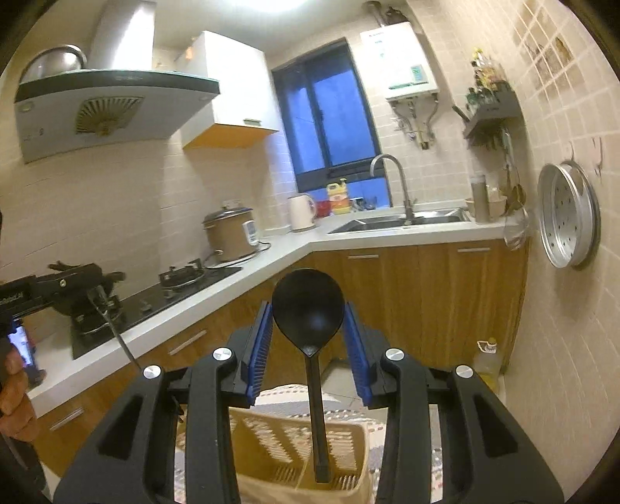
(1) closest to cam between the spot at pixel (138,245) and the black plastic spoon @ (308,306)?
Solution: The black plastic spoon @ (308,306)
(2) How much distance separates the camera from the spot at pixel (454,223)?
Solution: 88.0 cm
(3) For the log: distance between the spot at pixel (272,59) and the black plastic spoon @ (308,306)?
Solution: 218.3 cm
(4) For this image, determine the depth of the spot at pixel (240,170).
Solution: 156.6 cm
